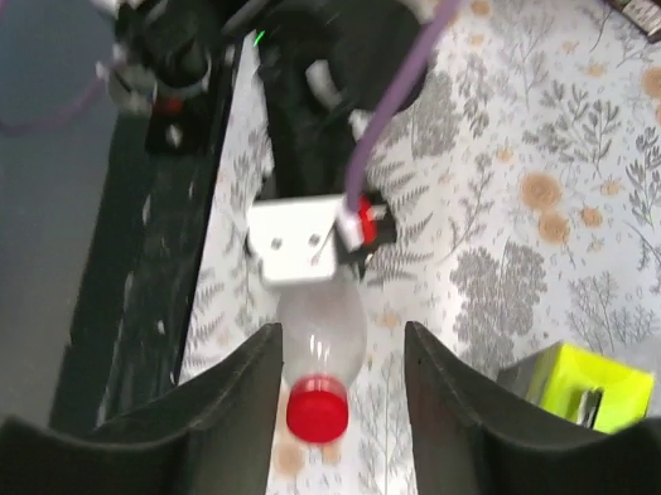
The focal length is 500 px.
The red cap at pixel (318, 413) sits 23.7 cm from the camera.
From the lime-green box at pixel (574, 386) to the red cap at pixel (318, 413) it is 14.1 cm.
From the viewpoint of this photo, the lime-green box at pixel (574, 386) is 26.0 cm away.
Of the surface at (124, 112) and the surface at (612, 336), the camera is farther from the surface at (124, 112).
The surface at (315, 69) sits 24.8 cm from the camera.
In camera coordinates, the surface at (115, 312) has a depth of 50.8 cm.
